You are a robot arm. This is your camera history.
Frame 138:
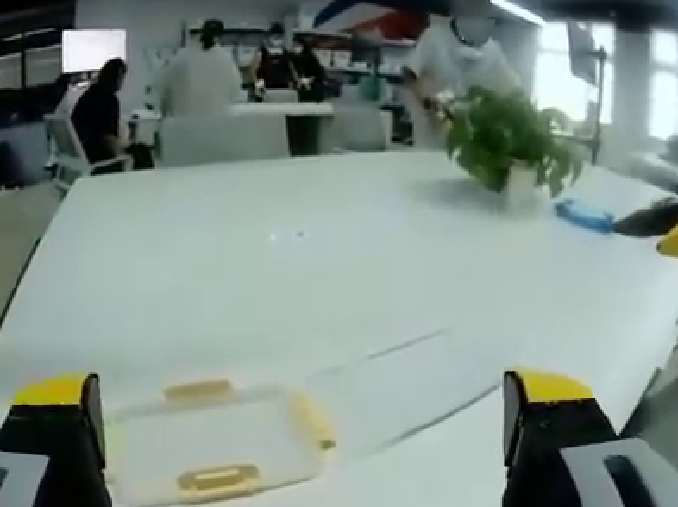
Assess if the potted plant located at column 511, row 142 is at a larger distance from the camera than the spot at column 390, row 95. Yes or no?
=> No
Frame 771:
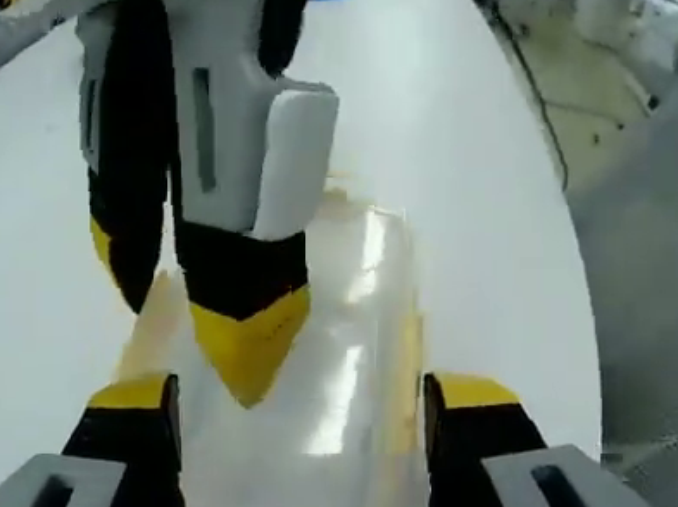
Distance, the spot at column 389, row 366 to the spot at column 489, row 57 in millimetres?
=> roughly 452 mm
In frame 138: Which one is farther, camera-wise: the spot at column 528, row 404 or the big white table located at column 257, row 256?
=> I think the big white table located at column 257, row 256.
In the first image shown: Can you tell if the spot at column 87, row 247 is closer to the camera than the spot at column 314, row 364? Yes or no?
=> No
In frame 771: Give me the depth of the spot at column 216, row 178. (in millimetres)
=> The camera is 70 mm from the spot at column 216, row 178.
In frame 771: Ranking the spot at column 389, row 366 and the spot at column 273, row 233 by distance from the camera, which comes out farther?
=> The spot at column 389, row 366 lies farther out.
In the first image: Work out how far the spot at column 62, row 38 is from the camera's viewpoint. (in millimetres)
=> That's 1716 mm.
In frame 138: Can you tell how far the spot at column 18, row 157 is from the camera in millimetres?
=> About 2696 mm from the camera.
